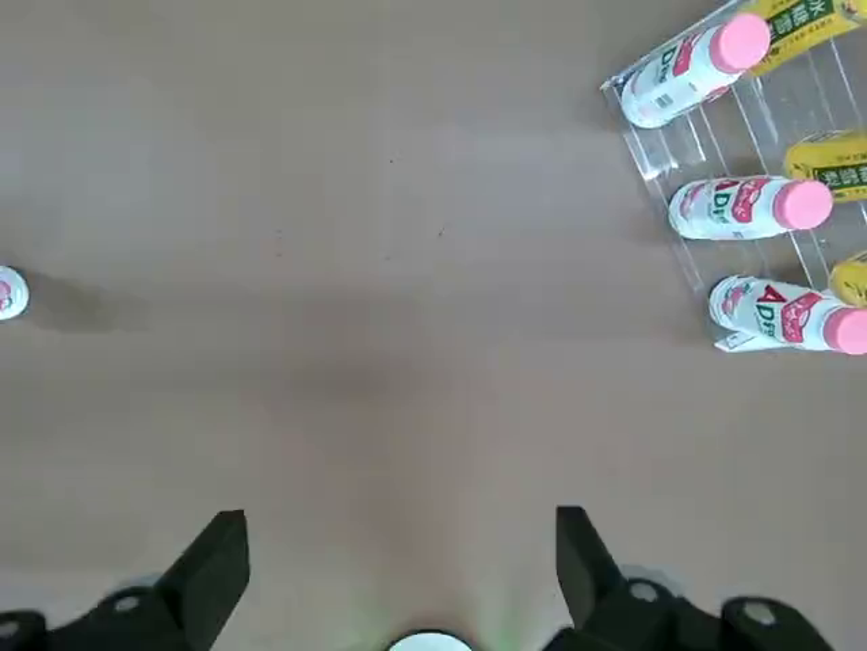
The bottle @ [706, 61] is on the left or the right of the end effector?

Confirmed: right.

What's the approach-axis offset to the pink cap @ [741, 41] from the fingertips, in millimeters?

Looks like 275 mm.

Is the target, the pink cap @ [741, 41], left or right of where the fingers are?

The pink cap @ [741, 41]? right.

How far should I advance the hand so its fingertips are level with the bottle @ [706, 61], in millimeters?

Approximately 296 mm.

